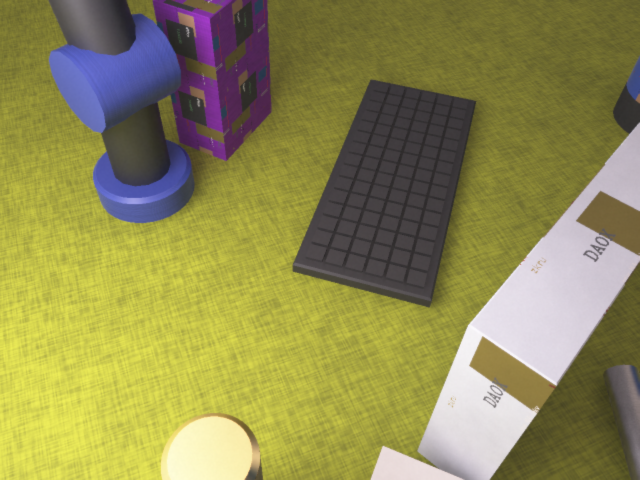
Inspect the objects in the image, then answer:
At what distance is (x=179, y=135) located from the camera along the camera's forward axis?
67.4 centimetres

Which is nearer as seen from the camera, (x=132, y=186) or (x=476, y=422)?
(x=476, y=422)

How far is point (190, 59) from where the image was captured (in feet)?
1.912

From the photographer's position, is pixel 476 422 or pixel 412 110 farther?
pixel 412 110

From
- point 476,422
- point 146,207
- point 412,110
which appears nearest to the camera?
point 476,422

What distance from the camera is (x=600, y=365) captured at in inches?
20.48

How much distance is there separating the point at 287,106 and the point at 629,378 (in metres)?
0.462

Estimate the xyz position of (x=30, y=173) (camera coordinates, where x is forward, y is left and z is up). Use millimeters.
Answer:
(646, 306, 70)

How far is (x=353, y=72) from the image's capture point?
0.779 metres

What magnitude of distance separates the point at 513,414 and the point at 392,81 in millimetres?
515

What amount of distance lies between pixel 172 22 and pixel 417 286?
0.328 m

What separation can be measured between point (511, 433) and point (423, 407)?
13.4cm

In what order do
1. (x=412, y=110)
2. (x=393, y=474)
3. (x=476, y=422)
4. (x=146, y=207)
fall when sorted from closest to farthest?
1. (x=476, y=422)
2. (x=393, y=474)
3. (x=146, y=207)
4. (x=412, y=110)

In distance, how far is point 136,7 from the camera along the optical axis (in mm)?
862

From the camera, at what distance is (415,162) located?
65.0 centimetres

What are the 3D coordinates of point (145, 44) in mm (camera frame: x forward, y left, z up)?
(503, 143, 160)

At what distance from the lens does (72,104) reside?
1.731 ft

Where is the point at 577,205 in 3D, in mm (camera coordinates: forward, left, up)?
(388, -163, 22)

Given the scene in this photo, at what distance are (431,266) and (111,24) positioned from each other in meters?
0.339

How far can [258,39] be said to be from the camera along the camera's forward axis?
2.062ft

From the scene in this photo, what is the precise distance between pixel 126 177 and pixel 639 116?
566 mm

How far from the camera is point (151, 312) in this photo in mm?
541
